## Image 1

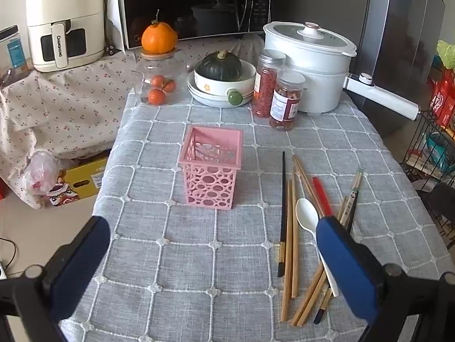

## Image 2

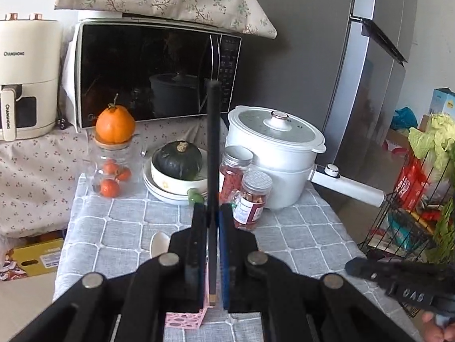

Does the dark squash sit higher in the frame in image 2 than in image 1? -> No
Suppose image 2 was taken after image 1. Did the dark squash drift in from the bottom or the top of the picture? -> The top
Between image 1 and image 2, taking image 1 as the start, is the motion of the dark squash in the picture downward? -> Yes
